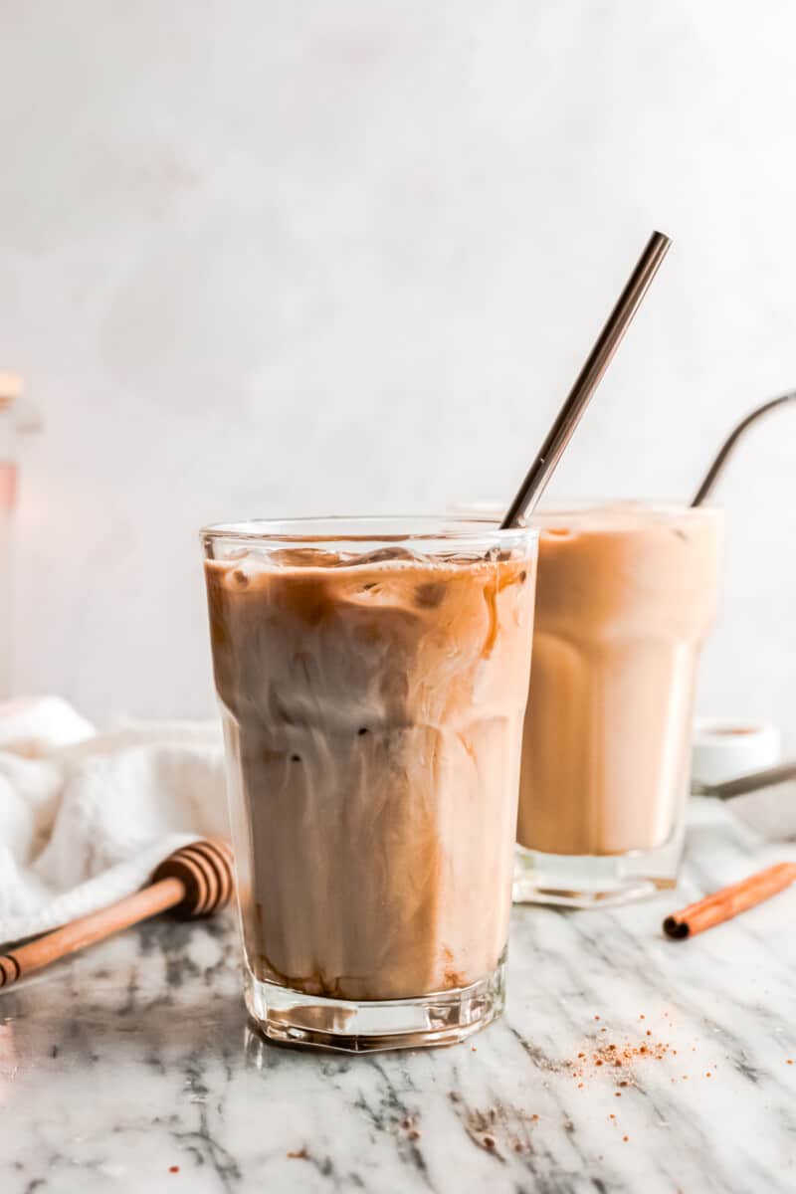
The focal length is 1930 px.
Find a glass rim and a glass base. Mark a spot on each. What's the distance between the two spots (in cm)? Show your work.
Glass rim: at (371, 529), depth ≈ 50.6 cm
Glass base: at (374, 1016), depth ≈ 49.5 cm
Difference across the image ≈ 12.5 cm
Depth difference = 50.6 - 49.5 = 1.1 cm
Straight-line distance = √(difference across the image² + depth difference²) = √(12.5² + 1.1²) = 12.5 cm
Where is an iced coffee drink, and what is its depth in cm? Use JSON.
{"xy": [371, 766], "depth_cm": 48.8}
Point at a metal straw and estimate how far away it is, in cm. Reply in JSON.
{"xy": [587, 380], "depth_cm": 50.6}
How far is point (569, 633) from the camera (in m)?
0.593
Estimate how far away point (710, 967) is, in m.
0.561
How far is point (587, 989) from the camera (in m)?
0.543
